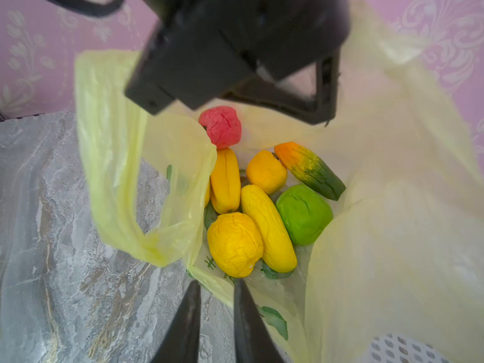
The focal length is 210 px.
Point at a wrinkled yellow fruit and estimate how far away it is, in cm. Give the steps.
Location: (234, 236)
Endpoints: (212, 255), (259, 233)
Apparent size = √((259 − 212)² + (255 − 233)²) = 52 px
Actual size ≈ 6.4 cm
Distance = focal length × actual size ÷ apparent size = 210 × 6.4 ÷ 52 = 25.8 cm
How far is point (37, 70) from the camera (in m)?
0.436
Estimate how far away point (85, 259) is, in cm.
27.8
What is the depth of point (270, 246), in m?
0.275
